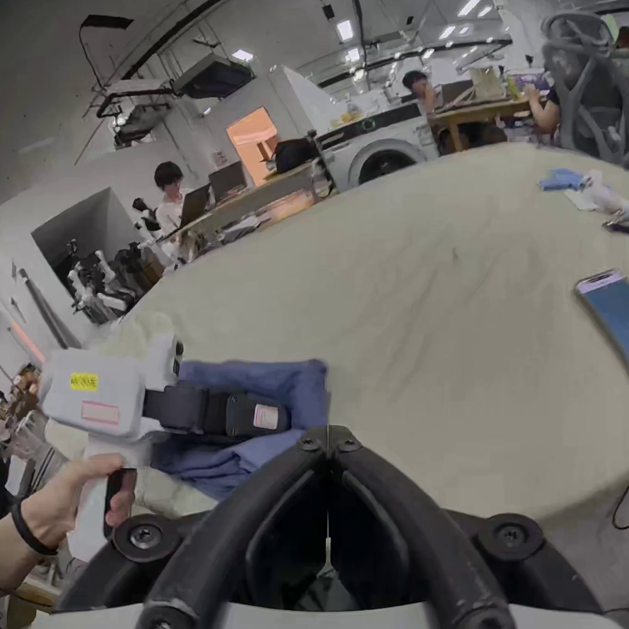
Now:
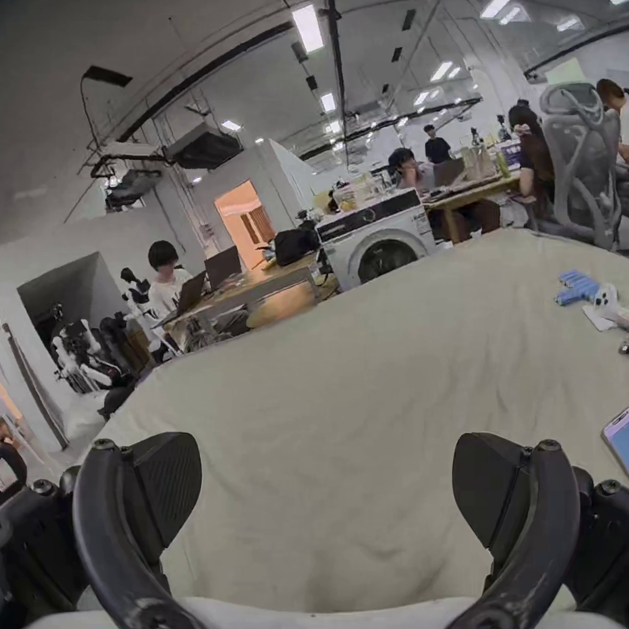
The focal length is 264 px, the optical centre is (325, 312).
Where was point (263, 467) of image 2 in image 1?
[222, 323]
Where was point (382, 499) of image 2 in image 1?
[312, 335]
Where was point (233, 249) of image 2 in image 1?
[237, 164]
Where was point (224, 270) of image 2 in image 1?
[228, 183]
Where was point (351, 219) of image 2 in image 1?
[350, 128]
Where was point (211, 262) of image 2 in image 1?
[215, 176]
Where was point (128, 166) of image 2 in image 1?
[135, 102]
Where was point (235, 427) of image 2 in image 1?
[210, 300]
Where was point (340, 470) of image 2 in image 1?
[284, 315]
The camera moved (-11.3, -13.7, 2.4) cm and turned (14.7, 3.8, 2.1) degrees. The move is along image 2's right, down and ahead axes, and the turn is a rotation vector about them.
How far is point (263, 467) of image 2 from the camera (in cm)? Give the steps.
Match in image 1: (222, 323)
Lens distortion: too large to triangulate
Depth: about 42.4 cm
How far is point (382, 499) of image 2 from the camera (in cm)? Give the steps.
Match in image 1: (312, 335)
Lens distortion: too large to triangulate
Depth: about 29.2 cm
